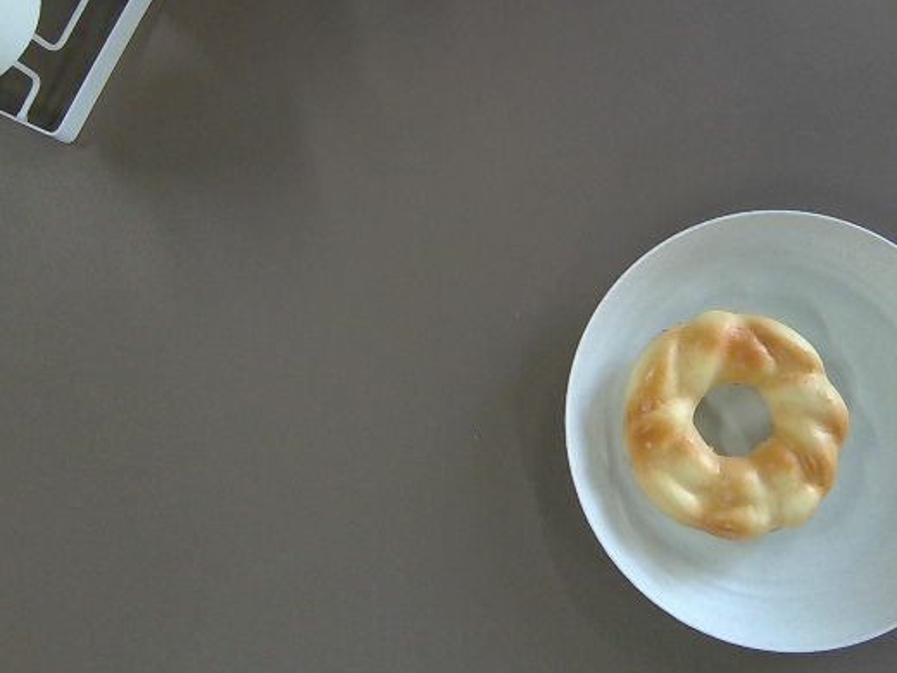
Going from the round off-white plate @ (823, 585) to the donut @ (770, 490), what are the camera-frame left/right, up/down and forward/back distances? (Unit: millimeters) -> left: 26, up: 45 and back: 7
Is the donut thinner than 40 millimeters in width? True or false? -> False.
